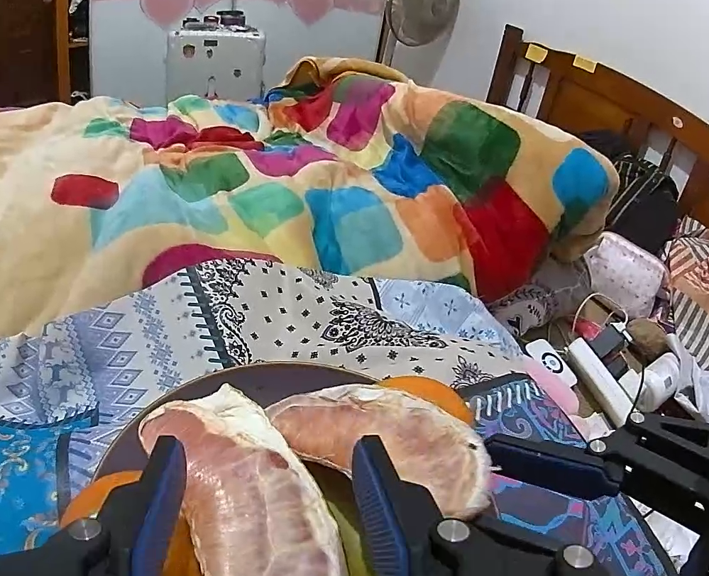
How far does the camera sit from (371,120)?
2.502 feet

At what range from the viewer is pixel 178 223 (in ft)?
1.247

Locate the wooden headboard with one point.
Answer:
[625,99]

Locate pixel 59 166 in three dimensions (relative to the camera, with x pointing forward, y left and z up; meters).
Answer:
(0.468, 0.380, 0.176)

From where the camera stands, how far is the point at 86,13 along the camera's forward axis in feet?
4.216

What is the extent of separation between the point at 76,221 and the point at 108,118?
393 millimetres

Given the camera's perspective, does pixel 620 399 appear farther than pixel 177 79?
No

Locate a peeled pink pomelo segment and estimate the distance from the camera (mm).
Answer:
[270, 553], 118 mm

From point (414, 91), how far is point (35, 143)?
640 millimetres

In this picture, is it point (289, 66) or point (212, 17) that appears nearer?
point (212, 17)

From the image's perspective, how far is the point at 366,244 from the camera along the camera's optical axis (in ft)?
1.676

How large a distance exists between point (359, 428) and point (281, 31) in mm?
1998

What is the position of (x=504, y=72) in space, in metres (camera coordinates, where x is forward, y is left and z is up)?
(1.444, -0.598, 0.817)

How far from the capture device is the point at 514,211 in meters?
0.578

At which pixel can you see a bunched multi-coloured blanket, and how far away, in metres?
(199, 198), 0.499 metres

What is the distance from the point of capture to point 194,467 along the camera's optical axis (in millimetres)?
136

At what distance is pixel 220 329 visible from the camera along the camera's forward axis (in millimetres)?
319

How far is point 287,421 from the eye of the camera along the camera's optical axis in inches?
6.67

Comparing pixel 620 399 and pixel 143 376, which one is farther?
pixel 620 399

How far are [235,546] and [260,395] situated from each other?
11.4 cm
